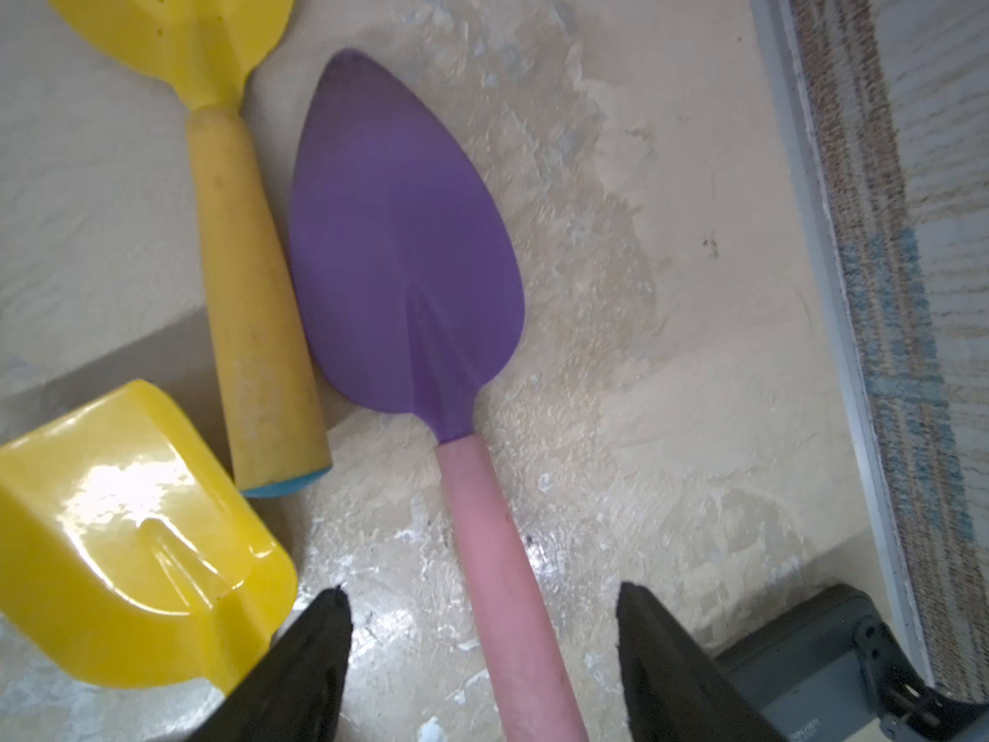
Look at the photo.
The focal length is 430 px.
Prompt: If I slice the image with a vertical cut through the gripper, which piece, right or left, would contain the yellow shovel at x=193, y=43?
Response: left

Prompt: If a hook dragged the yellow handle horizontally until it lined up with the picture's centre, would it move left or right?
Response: right

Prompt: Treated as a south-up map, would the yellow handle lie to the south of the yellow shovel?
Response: no

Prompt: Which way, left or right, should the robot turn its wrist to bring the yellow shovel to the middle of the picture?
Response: left

